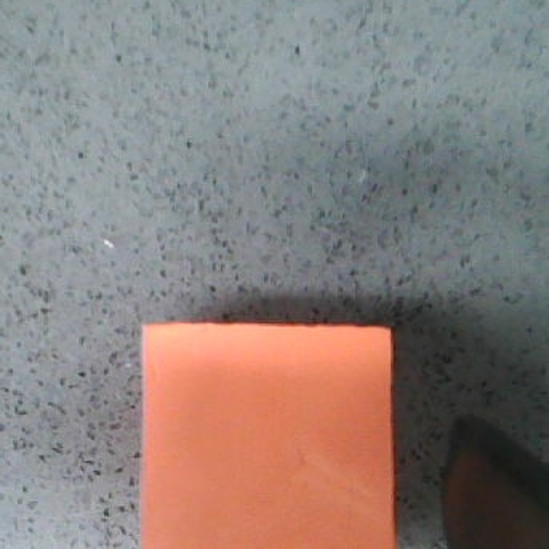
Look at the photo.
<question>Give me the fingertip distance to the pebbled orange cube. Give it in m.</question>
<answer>I'd put it at 0.065 metres.</answer>
